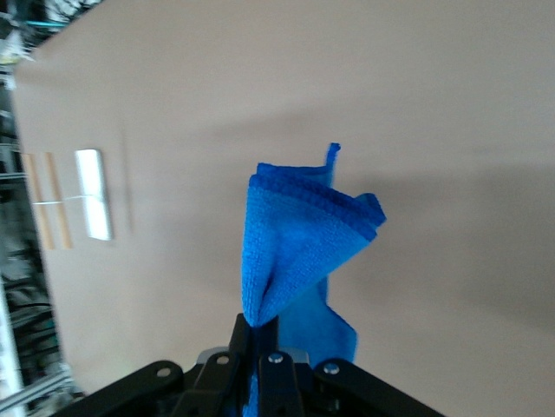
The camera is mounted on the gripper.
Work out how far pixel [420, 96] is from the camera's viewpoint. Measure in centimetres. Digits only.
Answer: 36.3
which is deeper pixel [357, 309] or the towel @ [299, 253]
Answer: pixel [357, 309]
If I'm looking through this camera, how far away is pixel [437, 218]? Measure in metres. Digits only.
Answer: 0.371
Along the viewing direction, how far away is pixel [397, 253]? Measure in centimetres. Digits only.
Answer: 40.5
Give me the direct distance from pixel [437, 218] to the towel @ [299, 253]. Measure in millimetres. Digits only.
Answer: 282
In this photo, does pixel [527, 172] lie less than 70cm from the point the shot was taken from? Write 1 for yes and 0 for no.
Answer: 1
